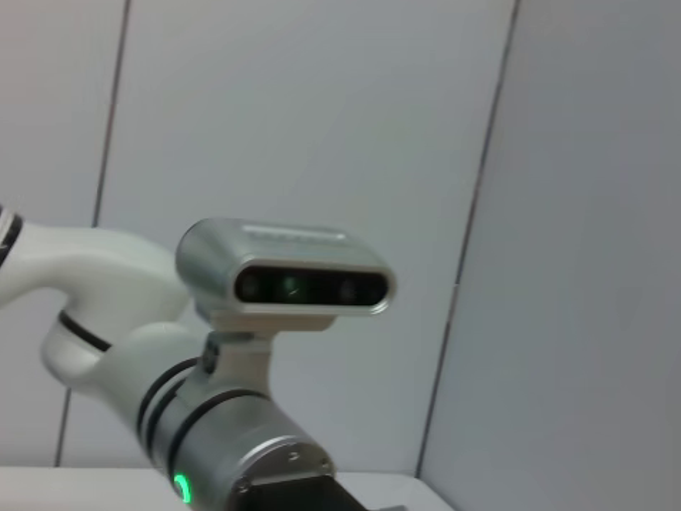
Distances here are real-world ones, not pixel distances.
The point at (613, 79) and the point at (351, 26) sit about two hundred sixty-five millimetres from each other.
Depth-wise, of the point at (391, 336) and the point at (46, 304), the nearer is the point at (46, 304).
From where the picture was taken, the point at (613, 79) is about seven hundred seventy-six millimetres away.
